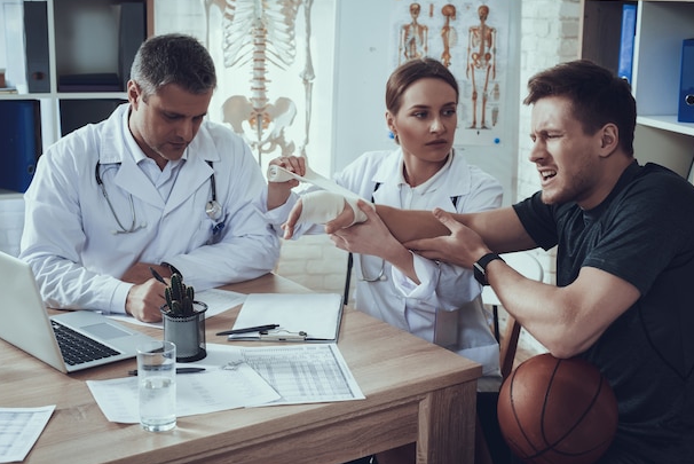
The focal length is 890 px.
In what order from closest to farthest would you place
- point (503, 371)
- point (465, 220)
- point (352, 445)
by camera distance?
point (352, 445)
point (465, 220)
point (503, 371)

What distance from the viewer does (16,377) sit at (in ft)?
5.92

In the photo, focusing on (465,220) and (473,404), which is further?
(465,220)

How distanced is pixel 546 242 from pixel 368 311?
596mm

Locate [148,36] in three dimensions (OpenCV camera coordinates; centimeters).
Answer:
(-77, -76, 347)

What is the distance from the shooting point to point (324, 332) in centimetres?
205

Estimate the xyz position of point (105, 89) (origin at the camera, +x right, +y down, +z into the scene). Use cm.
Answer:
(-95, -56, 351)

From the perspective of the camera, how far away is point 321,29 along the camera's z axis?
4.12 metres

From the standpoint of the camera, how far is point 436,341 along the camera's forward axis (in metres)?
2.51

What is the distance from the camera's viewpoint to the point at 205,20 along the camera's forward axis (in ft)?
12.5

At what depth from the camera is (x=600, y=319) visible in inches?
71.7

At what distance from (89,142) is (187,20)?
1.59m

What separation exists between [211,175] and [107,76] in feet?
3.88

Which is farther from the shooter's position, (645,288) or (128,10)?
(128,10)

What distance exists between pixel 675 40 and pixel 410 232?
3.72ft

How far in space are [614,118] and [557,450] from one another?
0.75 metres

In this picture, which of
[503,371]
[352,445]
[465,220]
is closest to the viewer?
[352,445]

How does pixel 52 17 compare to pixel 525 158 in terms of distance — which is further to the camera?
pixel 525 158

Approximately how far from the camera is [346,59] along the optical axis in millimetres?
3712

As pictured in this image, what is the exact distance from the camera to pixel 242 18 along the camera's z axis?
3.84 meters

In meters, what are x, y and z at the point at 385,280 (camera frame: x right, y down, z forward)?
(0.11, 0.14, 2.59)

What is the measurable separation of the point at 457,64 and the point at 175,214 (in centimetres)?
167

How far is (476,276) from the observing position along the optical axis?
83.0 inches
